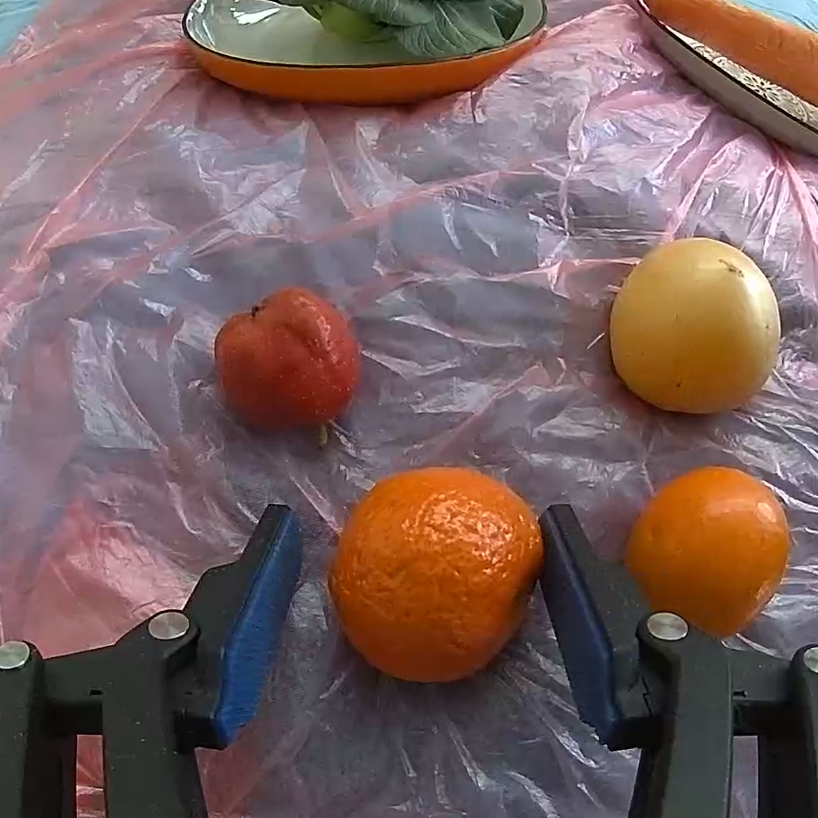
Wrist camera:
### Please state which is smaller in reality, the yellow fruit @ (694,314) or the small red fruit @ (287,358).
the small red fruit

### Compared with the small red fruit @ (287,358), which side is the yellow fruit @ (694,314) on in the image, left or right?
right

